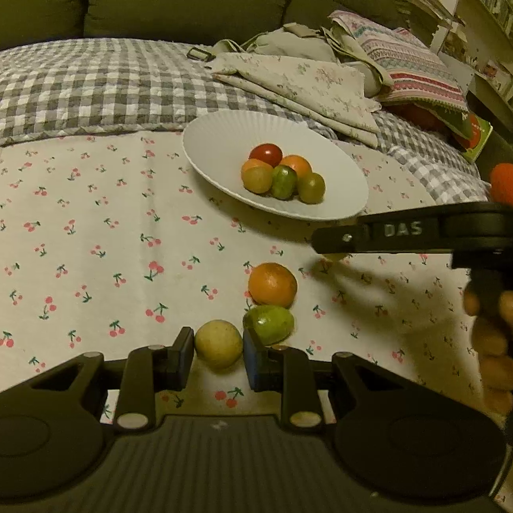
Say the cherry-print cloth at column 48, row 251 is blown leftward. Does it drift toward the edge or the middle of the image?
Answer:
the edge
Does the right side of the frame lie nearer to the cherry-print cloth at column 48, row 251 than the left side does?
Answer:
no
